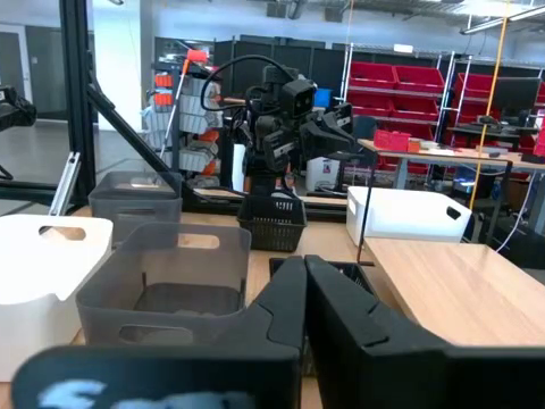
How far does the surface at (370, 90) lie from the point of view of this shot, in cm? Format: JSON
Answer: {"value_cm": 386.6}
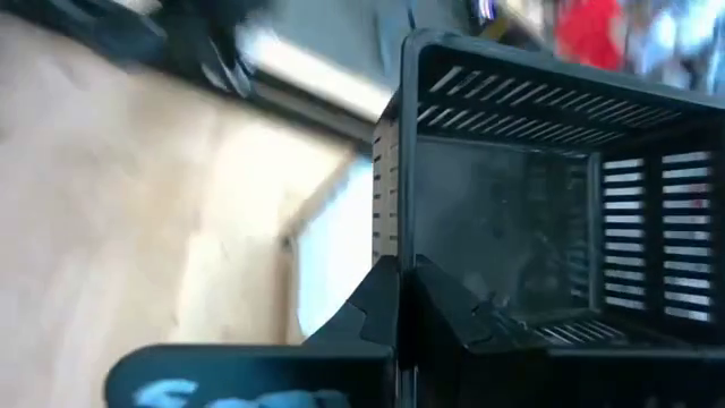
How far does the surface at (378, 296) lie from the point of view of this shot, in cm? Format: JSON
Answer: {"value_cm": 7.6}
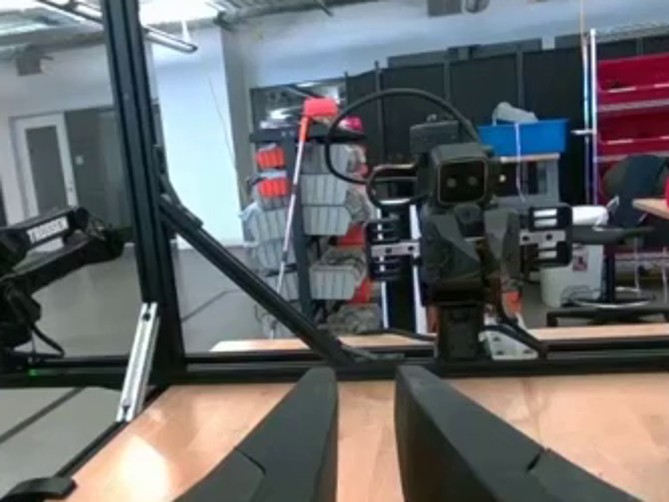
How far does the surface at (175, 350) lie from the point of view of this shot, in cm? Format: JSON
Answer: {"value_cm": 79.2}
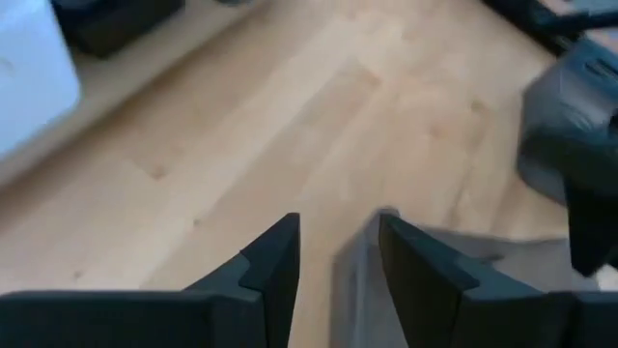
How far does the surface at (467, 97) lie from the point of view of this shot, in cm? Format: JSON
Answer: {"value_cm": 39.0}
